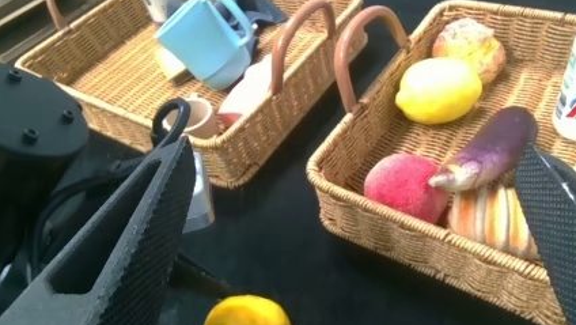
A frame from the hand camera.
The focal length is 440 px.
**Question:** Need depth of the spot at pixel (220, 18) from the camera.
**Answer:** approx. 554 millimeters

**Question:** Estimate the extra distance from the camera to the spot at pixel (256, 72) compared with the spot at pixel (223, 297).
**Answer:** approx. 183 millimeters

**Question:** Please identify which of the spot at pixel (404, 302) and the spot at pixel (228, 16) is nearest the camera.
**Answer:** the spot at pixel (404, 302)

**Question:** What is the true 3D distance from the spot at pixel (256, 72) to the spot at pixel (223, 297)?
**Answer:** approx. 282 millimeters

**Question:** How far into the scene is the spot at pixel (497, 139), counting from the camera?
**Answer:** approx. 347 millimeters

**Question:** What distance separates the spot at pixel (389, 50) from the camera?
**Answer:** approx. 572 millimeters

